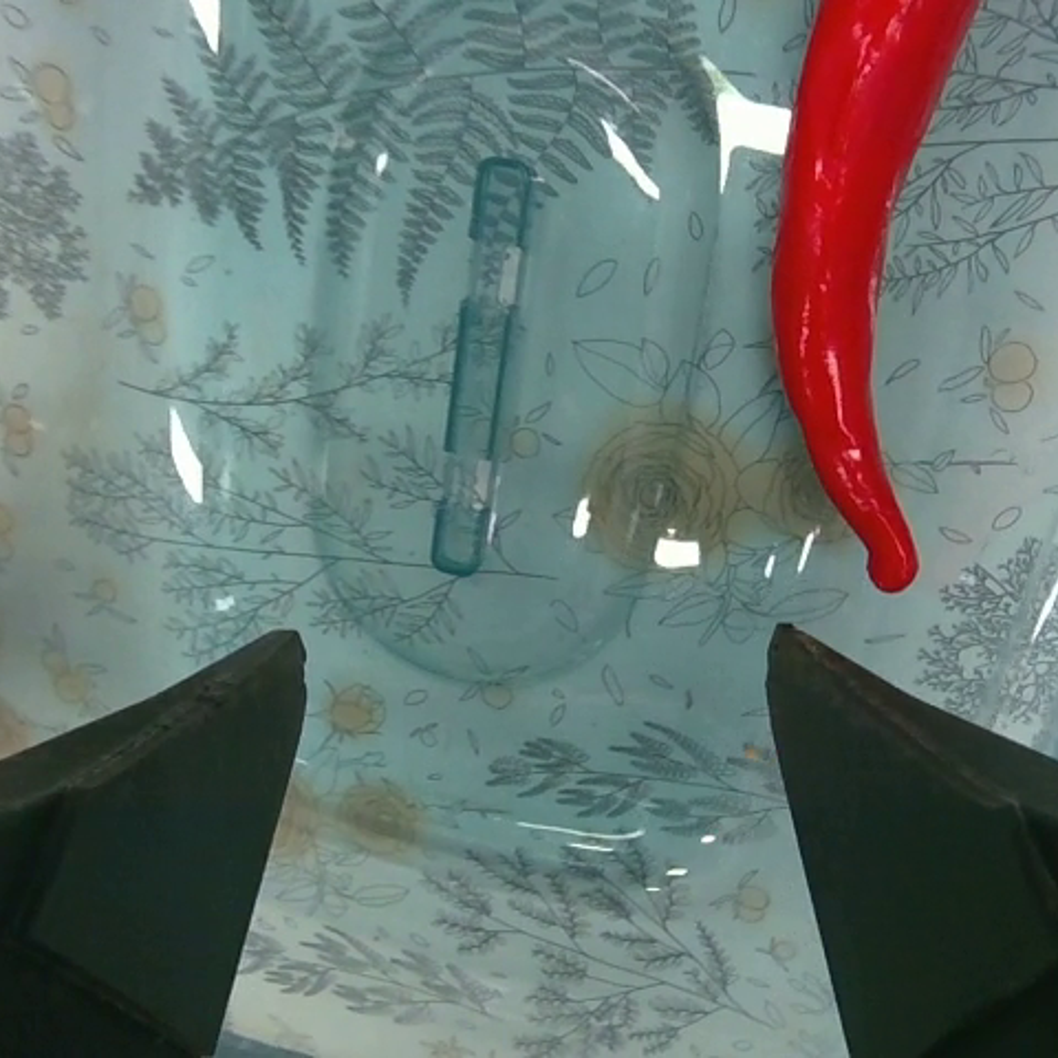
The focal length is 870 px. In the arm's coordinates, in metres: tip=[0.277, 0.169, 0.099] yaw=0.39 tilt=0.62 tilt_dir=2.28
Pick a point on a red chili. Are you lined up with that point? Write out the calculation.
Red chili: pixel (882, 56)
Spot straight below the gripper: (613, 518)
Error right in the image ≈ 0.055 m
Error up in the image ≈ 0.102 m
Image right, in the arm's axes = (cos(yaw), sin(yaw)) = (cos(0.39), sin(0.39)) = (0.925, 0.380)
Image up, in the arm's axes = (-sin(yaw), cos(yaw)) = (-0.380, 0.925)
Move = error right × image right + error up × image up = 0.055 × (0.925, 0.380) + 0.102 × (-0.380, 0.925) = (0.012, 0.115) m
New position = tip + move = (0.277, 0.169) + (0.012, 0.115) = (0.289, 0.284) m
Distance to move = √(0.012² + 0.115²) = 0.116 m
Lined up (within 0.02 m)? 0.116 ≥ 0.02, so no
